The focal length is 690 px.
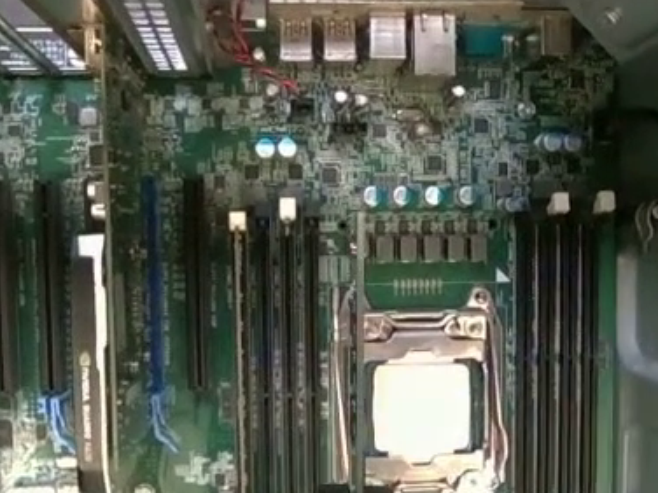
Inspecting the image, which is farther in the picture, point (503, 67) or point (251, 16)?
point (503, 67)

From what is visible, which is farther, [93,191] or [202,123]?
[202,123]

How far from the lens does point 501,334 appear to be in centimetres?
30.7

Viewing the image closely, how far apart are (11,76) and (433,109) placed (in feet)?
0.59

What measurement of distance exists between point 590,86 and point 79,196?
22.9cm

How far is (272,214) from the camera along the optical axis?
0.29m

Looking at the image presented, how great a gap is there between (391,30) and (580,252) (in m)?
0.13

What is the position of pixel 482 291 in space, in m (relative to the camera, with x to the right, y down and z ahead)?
(0.067, 0.020, 0.307)

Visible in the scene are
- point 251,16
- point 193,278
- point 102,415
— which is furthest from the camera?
point 193,278

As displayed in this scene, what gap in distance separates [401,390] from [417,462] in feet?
0.11

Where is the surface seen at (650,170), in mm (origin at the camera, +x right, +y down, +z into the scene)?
(132, -31, 290)

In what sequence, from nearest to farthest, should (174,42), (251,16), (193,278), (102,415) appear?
(102,415) < (174,42) < (251,16) < (193,278)

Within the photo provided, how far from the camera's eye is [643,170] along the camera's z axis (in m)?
0.30

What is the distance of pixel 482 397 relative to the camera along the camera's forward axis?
302mm

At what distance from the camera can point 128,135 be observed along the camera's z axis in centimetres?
24.9

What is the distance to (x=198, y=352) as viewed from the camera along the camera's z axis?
0.29m

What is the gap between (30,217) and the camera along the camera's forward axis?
11.30 inches

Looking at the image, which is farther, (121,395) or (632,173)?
(632,173)

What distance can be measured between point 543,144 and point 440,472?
0.15 m

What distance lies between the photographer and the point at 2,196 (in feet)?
0.92

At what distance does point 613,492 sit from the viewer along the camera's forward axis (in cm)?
31.1

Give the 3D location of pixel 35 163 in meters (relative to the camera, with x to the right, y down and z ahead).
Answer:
(-0.124, -0.035, 0.288)

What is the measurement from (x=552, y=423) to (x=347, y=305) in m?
0.11
